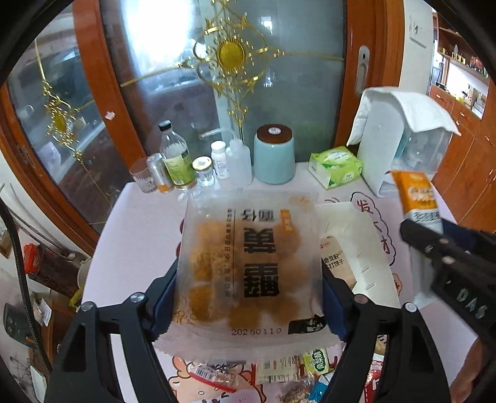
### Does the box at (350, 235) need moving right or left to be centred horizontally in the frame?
Left.

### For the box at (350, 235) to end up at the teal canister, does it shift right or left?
Left.

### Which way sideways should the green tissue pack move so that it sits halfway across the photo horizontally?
Left.

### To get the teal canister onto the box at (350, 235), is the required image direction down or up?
Down.

